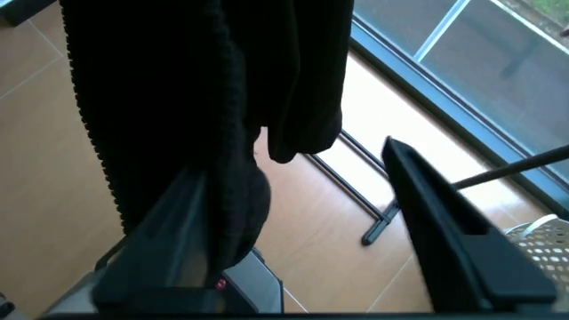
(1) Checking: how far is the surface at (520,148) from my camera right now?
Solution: The depth is 47 inches.
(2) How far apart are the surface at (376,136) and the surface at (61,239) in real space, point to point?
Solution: approx 52 inches
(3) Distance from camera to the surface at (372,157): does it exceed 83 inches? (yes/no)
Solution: No
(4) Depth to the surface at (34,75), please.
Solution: Its depth is about 50 inches.
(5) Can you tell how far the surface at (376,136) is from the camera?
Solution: Approximately 49 inches.
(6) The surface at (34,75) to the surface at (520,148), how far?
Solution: Roughly 83 inches in a straight line.
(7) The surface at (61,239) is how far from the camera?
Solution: The surface at (61,239) sits about 43 inches away.
